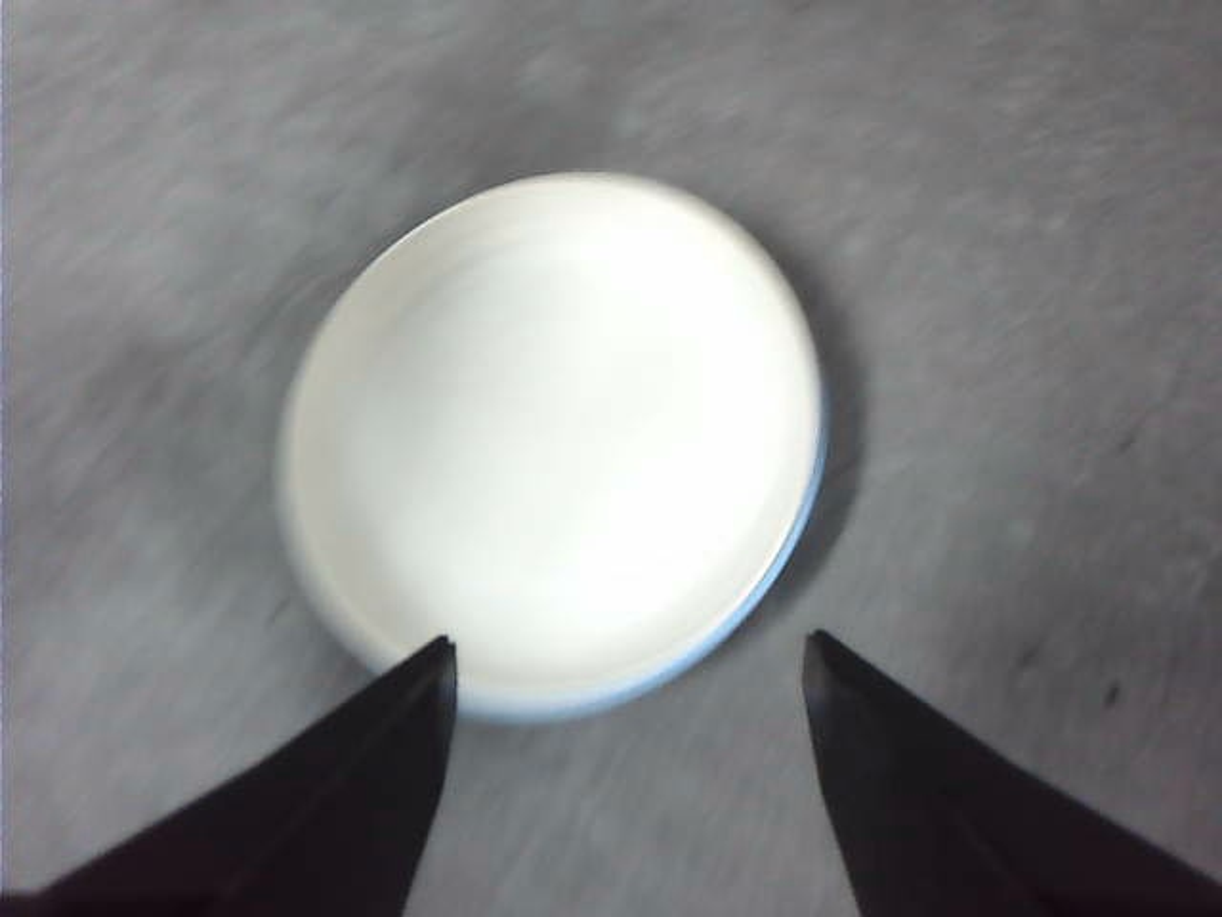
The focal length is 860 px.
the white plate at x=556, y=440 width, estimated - 21.8 cm
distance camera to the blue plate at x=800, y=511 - 27.5 cm
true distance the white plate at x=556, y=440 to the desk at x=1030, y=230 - 19.2 cm
